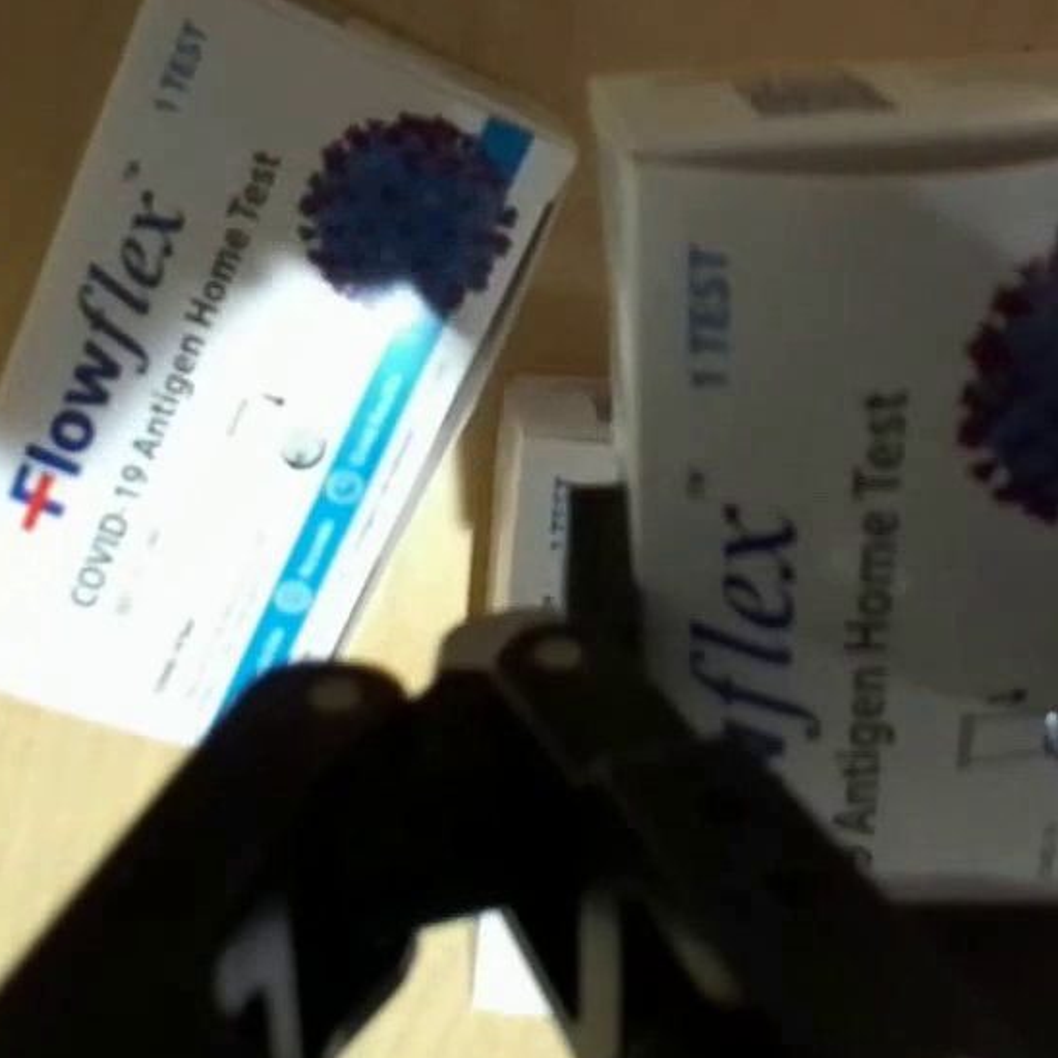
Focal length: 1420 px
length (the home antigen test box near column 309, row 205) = 122 mm.
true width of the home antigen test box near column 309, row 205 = 66 mm.
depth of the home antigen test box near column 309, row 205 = 210 mm.
